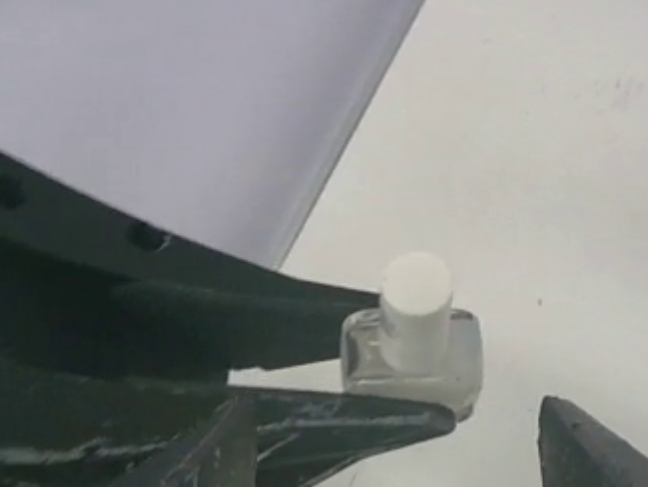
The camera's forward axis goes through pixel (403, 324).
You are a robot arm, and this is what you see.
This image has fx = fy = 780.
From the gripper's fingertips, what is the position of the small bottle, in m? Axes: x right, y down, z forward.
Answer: (0.003, -0.012, 0.025)
